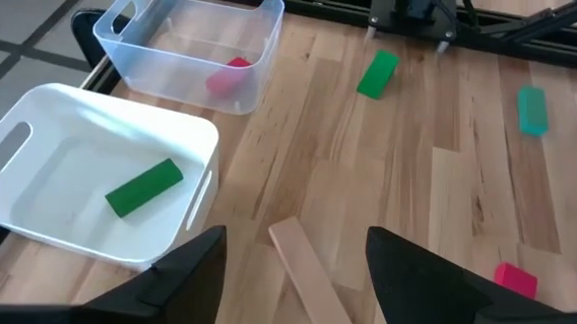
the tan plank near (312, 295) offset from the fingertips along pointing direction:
143 mm
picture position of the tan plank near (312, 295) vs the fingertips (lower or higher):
Lower
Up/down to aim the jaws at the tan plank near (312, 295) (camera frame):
Down
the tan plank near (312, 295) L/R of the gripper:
Right
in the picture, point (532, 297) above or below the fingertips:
Below
